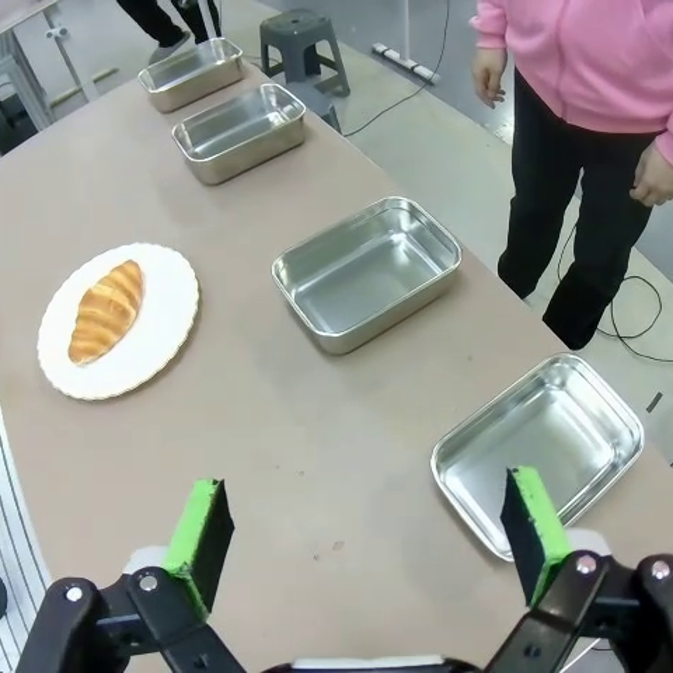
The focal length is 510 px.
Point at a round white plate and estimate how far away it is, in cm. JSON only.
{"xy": [153, 340], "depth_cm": 56.0}
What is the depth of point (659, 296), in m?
1.53
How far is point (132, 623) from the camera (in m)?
0.09
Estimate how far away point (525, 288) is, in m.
1.48
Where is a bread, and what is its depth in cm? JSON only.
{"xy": [110, 304], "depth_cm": 55.3}
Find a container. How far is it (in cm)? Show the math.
Location: (356, 279)
Endpoints: (297, 314), (440, 226)
Size in pixels = √((440 - 297)² + (314 - 226)²) = 168 px
Real size ≈ 18.9 cm
Depth = focal length × real size / size in pixels = 510 × 18.9 / 168 = 57.4 cm
